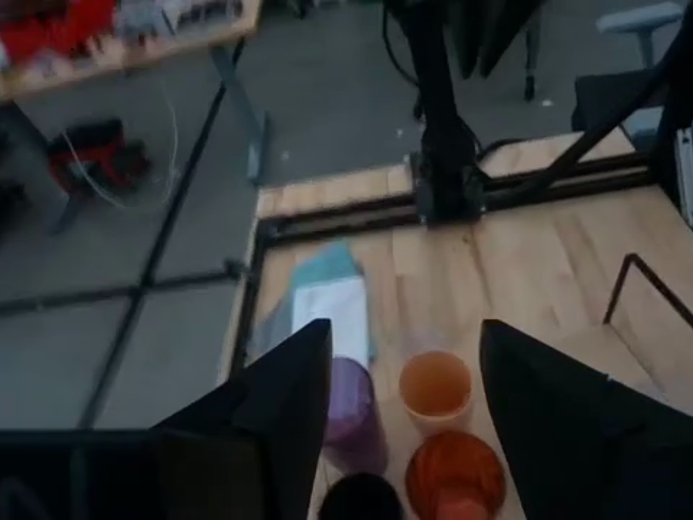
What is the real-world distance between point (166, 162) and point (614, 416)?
11.034ft

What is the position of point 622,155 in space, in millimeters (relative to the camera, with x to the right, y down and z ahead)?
(509, -193, 829)

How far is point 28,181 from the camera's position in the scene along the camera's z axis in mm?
3366

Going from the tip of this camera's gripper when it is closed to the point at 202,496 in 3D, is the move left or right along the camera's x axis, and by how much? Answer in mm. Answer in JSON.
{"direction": "left", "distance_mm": 29}

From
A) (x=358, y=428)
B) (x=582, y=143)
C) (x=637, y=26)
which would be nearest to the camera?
(x=358, y=428)

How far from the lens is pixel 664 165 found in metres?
0.75

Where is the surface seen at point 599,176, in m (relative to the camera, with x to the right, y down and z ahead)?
(0.459, -0.150, 0.818)

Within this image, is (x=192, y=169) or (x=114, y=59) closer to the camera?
(x=114, y=59)

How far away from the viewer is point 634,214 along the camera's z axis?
29.70 inches

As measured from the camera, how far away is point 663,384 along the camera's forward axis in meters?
0.56

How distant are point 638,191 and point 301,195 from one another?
645 mm

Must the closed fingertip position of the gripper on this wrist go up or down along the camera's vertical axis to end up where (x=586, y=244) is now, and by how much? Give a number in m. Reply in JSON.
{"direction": "up", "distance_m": 0.045}

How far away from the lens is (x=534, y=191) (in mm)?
810

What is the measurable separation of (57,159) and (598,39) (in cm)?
343.7

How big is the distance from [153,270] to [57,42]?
1.24 m

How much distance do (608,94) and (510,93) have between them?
3.880 ft

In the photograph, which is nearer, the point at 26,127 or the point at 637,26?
the point at 637,26

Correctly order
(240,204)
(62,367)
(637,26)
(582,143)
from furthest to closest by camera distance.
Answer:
1. (240,204)
2. (62,367)
3. (637,26)
4. (582,143)

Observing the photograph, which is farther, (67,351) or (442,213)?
(67,351)

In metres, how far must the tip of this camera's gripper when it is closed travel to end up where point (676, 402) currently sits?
0.60

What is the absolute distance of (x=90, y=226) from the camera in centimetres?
282.5

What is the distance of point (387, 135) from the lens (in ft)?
8.94

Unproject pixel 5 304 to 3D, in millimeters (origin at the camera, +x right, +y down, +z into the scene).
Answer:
(-1764, 228, 2495)

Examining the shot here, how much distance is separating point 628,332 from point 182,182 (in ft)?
8.96

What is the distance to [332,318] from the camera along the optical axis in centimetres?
73.7

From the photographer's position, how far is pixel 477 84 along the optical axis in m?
2.78

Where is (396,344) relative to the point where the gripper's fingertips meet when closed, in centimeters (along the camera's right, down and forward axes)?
(6.0, 10.8, 59.5)
